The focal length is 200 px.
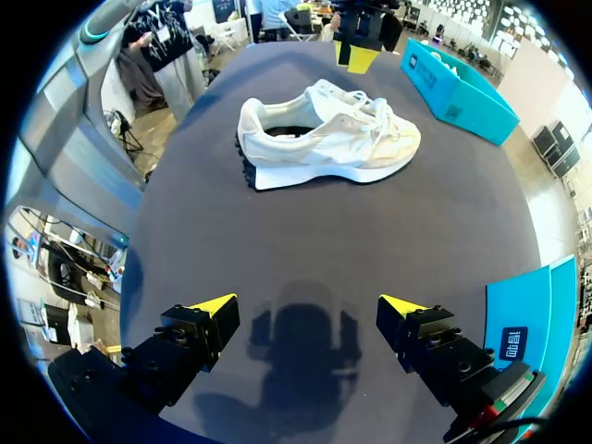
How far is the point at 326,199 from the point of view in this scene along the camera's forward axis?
0.896ft

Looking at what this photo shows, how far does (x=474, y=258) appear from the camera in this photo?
0.782 ft

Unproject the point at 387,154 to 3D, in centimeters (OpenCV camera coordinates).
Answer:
(10.9, -10.3, 24.3)

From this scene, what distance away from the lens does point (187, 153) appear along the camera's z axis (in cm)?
31.3

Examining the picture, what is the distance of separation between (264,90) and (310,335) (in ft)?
1.70

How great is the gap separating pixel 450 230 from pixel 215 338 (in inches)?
13.10

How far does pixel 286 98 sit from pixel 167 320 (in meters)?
0.45

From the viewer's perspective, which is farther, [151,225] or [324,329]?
[151,225]

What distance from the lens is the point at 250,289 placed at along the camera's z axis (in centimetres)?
22.8

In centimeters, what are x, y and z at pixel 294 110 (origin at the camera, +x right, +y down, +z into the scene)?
(-2.0, -16.1, 23.3)

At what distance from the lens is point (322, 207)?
26.8 centimetres

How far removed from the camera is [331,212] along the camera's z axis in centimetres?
26.6

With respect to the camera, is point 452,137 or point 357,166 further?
point 452,137

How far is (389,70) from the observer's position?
0.46m

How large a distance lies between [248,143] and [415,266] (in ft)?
0.88

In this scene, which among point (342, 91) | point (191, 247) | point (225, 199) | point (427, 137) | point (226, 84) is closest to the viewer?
point (342, 91)

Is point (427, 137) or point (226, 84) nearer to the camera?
point (427, 137)

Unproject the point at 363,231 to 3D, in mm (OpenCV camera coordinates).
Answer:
(74, 6, 256)

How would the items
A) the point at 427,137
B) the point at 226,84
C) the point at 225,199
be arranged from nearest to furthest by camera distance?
the point at 225,199 → the point at 427,137 → the point at 226,84

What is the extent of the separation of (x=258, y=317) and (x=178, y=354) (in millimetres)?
182

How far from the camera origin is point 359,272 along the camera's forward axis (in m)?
0.24

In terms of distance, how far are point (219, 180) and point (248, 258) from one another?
0.461 feet

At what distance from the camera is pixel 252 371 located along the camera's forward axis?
18.9 centimetres
